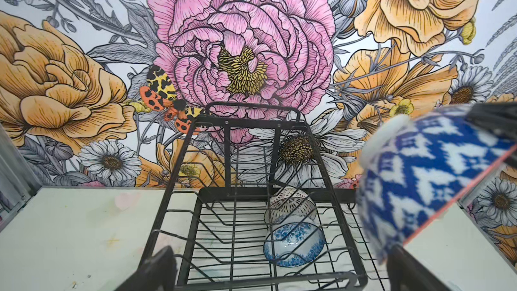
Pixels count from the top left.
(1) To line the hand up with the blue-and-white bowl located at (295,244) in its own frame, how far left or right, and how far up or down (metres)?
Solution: Right by 0.032 metres / down by 0.310 metres
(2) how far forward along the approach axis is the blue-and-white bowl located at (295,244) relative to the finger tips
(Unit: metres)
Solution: 0.253 metres
